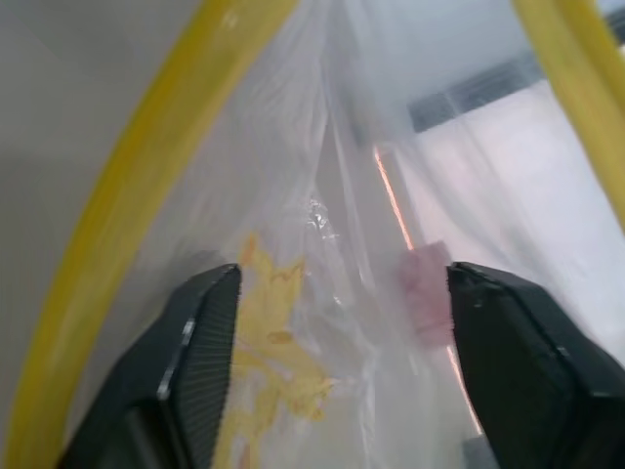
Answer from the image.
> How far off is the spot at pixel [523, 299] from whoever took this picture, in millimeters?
72 mm
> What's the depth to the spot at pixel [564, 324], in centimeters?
6.8 cm
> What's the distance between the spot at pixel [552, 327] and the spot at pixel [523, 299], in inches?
0.3 in
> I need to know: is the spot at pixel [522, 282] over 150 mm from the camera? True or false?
False
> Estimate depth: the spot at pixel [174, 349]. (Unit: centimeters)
6.4 cm
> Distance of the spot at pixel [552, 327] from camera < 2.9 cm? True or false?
False
